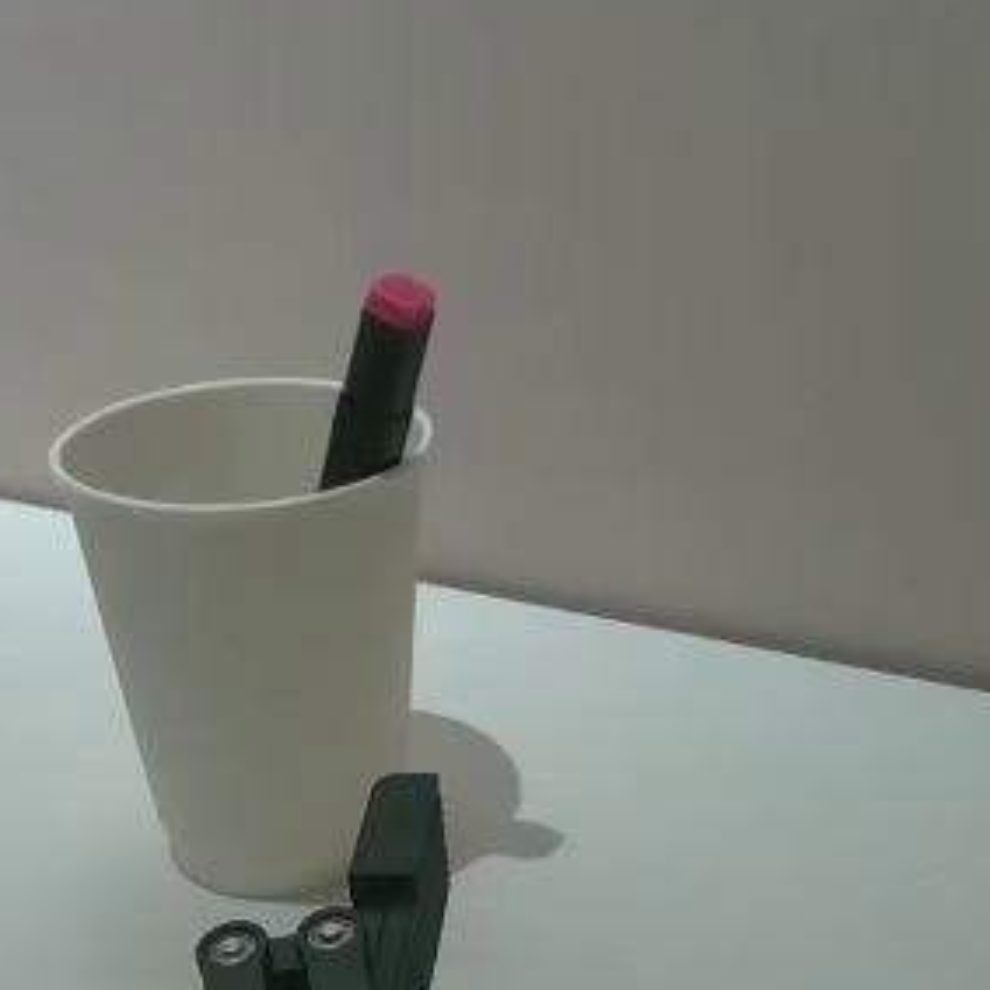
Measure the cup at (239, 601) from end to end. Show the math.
Physical span ≈ 13.0 cm
Endpoints: (239, 379), (239, 893)
Span in pixels = 893 - 379 = 514 px
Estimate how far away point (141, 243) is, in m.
0.50
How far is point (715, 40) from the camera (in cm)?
39.9
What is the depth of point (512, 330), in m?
0.46
